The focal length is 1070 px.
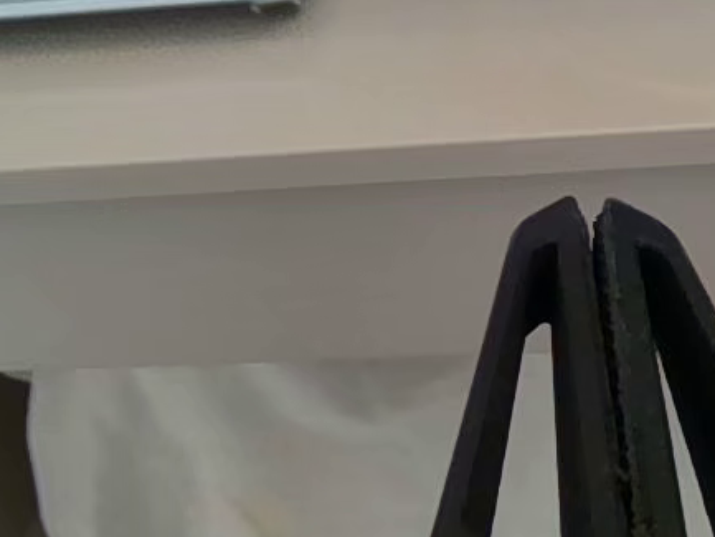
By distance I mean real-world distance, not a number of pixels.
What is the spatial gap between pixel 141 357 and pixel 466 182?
0.530 ft

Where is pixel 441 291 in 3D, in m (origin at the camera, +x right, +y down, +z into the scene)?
(0.030, 0.008, 0.385)

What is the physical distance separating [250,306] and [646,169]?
0.156 metres

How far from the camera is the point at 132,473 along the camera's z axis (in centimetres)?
63.7

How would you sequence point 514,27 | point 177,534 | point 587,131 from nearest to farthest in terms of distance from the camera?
1. point 587,131
2. point 514,27
3. point 177,534

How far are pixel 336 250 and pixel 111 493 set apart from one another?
0.327 meters

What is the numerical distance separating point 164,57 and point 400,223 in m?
0.119

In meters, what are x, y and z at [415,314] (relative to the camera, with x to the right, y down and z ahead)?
(0.022, 0.017, 0.396)

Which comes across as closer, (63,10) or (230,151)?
(230,151)

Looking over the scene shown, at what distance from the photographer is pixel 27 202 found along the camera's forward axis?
38.3 cm

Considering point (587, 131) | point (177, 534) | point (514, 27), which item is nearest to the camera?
point (587, 131)

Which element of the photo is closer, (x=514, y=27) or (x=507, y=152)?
(x=507, y=152)

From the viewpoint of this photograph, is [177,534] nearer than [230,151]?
No

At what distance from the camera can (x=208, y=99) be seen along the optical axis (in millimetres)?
388

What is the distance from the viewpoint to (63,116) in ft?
1.304

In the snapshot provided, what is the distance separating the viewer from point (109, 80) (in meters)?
0.412

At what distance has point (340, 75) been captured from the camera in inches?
15.17

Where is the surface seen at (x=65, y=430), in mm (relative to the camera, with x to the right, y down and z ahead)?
(-161, 90, 627)

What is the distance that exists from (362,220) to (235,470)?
297mm

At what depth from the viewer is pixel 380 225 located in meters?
0.368

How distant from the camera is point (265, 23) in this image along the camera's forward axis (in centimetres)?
42.6

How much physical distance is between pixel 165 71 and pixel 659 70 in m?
0.179

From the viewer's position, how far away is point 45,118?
1.304 feet
